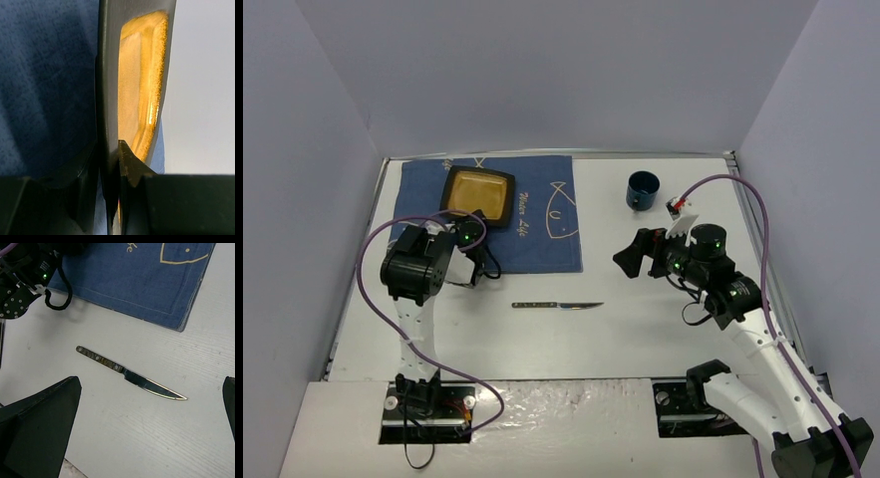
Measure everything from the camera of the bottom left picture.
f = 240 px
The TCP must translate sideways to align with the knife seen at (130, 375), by 1.3 inches left.
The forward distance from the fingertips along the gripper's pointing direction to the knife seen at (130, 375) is 5.7 inches.
